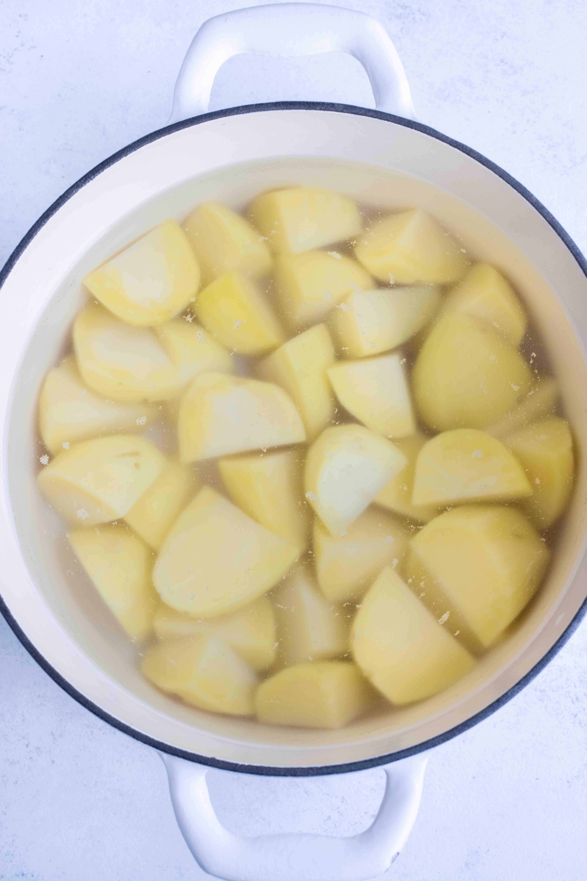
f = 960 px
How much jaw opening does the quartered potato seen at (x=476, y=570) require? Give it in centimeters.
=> About 5.1 cm.
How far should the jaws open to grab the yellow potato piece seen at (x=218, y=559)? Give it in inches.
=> About 2.0 in.
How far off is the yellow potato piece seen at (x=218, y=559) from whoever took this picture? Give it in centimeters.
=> About 38.4 cm.
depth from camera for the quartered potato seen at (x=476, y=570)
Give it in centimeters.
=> About 37.9 cm.
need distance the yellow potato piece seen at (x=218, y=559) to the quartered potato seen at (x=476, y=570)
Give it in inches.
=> About 4.0 in.
